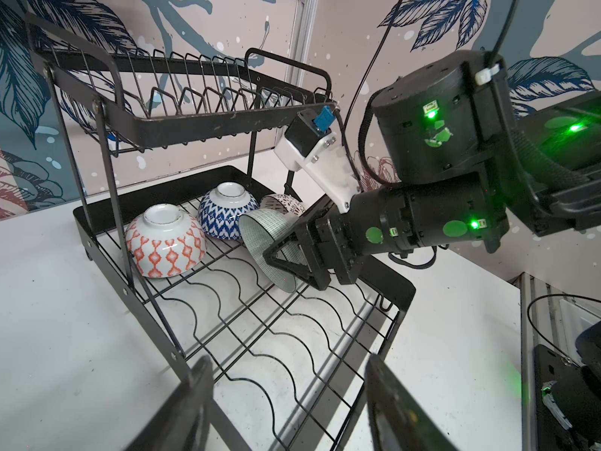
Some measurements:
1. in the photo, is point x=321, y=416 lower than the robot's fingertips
yep
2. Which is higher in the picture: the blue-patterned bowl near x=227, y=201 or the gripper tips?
the blue-patterned bowl near x=227, y=201
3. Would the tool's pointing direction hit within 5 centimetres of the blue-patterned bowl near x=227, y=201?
nope
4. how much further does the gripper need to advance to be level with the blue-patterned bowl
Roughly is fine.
32 centimetres
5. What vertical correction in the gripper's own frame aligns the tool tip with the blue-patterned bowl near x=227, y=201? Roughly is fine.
down 7 centimetres
